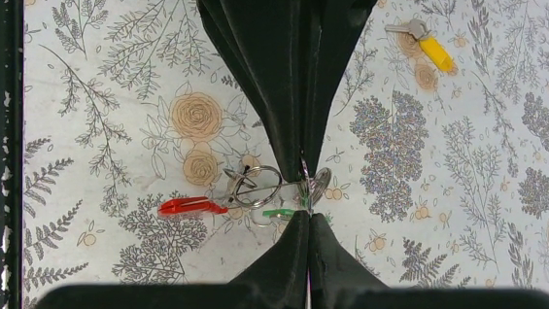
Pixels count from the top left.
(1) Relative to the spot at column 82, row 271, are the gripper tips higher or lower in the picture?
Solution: higher
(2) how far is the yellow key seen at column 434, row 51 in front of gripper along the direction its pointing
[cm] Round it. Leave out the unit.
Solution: 27
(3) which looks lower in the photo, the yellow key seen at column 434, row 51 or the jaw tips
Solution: the jaw tips
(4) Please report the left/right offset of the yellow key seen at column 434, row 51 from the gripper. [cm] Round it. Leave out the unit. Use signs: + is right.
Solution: 13
